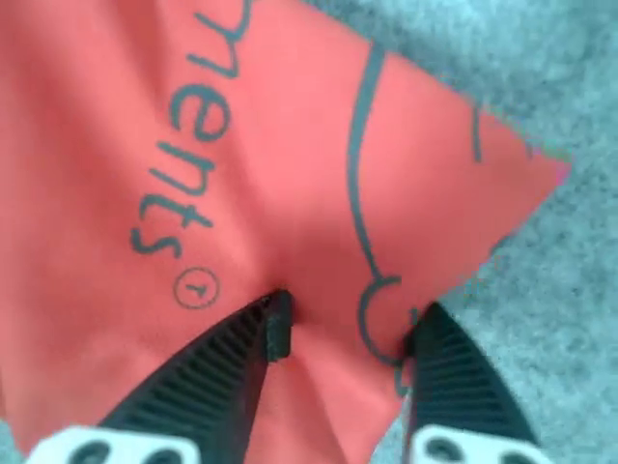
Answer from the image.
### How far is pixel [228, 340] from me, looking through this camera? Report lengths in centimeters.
It's about 10.4 centimeters away.

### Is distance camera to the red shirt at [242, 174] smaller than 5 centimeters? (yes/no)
No

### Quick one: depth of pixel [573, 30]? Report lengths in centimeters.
9.6 centimeters from the camera.

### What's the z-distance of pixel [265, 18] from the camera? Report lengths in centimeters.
Close to 9.9 centimeters.

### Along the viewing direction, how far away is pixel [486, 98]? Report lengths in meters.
It's about 0.102 meters away.

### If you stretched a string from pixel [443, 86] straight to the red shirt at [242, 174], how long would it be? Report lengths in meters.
Roughly 0.054 meters in a straight line.

